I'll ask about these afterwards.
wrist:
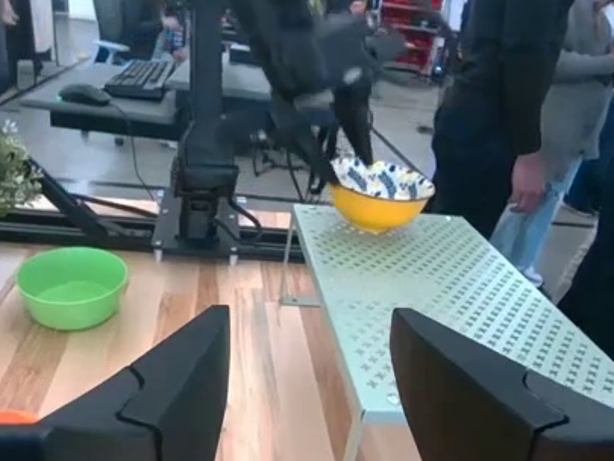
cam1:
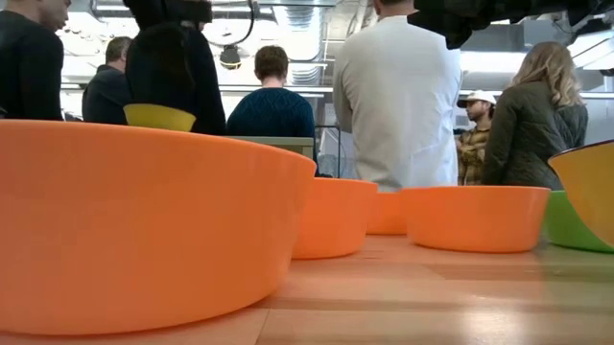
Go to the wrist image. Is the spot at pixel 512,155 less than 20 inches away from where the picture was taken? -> no
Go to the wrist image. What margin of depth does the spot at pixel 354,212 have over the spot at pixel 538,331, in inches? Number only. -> 3.7
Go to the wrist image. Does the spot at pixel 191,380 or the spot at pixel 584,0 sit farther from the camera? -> spot at pixel 584,0
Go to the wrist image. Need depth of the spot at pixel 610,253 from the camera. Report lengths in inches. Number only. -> 39.6
